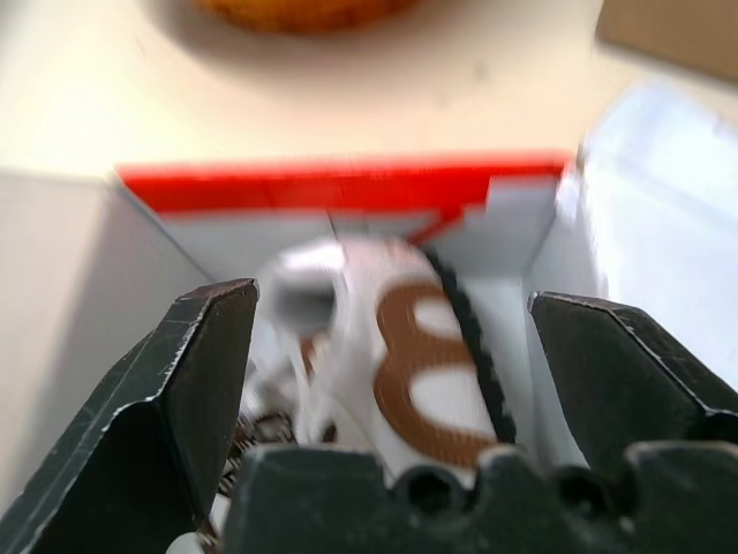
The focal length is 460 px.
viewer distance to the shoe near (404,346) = 12.9cm
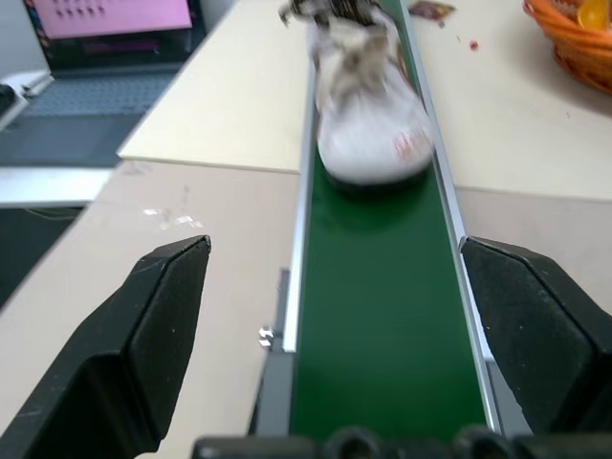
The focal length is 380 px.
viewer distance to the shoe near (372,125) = 20.0cm
